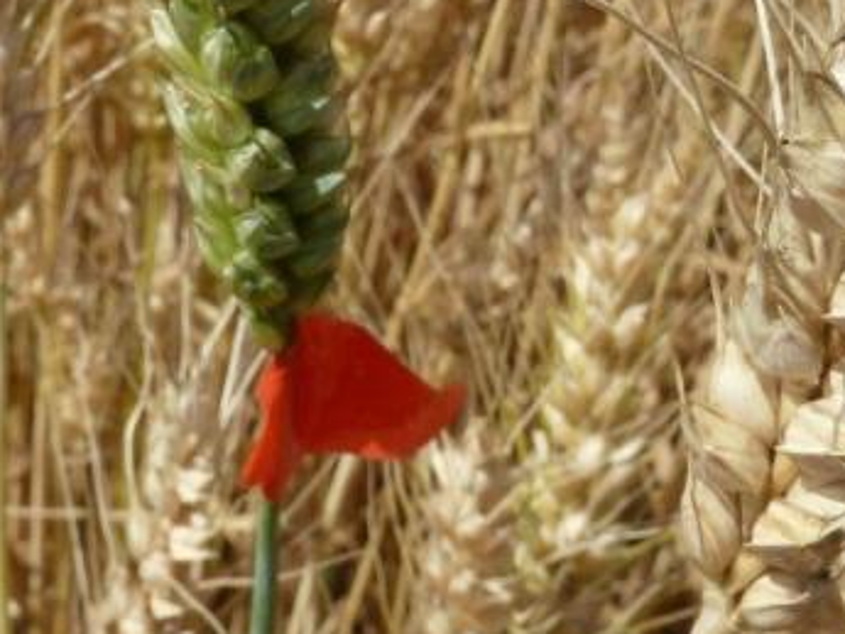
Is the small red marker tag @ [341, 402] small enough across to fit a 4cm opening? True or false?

true

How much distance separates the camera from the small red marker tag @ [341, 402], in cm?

18.5cm

